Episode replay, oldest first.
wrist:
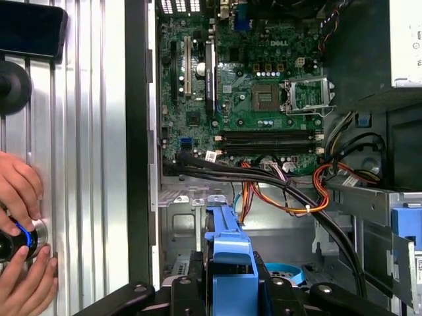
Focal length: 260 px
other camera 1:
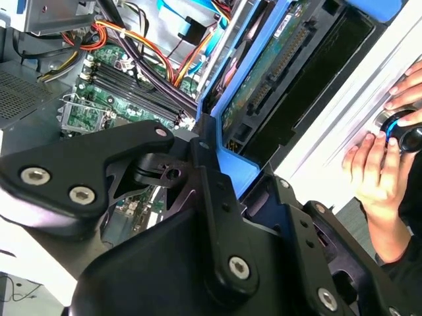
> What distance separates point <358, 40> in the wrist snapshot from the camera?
approx. 12.1 in
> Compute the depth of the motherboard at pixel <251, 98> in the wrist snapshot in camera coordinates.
approx. 15.6 in
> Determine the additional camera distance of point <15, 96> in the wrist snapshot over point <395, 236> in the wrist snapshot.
approx. 6.4 in
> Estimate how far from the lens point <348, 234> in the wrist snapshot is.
approx. 14.6 in
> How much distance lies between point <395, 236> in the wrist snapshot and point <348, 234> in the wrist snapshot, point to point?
approx. 5.4 in
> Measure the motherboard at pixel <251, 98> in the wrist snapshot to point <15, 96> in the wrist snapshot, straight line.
approx. 14.4 in
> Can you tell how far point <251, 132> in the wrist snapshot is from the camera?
approx. 15.5 in
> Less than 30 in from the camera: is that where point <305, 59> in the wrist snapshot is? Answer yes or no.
yes
